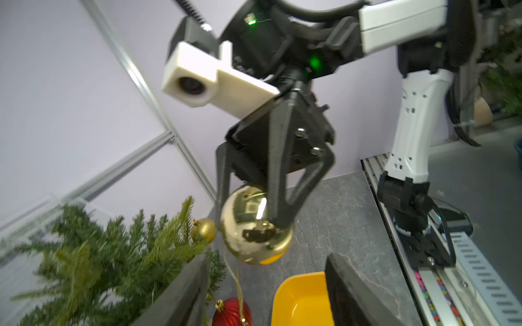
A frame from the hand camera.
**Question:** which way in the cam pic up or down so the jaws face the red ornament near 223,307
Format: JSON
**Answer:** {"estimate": "down"}

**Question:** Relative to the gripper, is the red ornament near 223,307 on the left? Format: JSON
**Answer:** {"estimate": true}

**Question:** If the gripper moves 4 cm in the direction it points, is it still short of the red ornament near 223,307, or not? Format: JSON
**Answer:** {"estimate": true}

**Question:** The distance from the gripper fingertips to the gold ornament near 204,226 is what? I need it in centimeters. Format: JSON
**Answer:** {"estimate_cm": 35.8}

